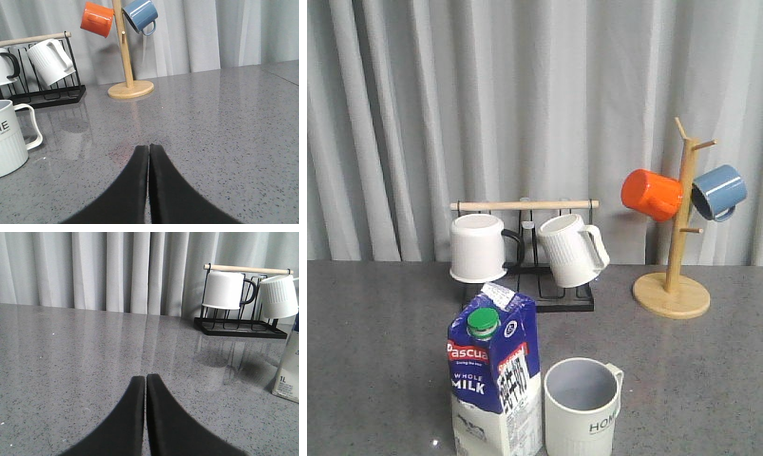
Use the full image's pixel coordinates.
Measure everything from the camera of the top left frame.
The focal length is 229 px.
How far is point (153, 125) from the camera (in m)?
0.425
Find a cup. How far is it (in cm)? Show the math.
Pixel: (11, 138)
Edges: (21, 103), (21, 166)
Span in pixels = 166 − 103 = 63 px
Real span ≈ 9.9 cm
Depth = focal length × real span ÷ span in pixels = 229 × 9.9 ÷ 63 = 36.0 cm
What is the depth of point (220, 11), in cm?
67.0
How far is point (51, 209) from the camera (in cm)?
25.7
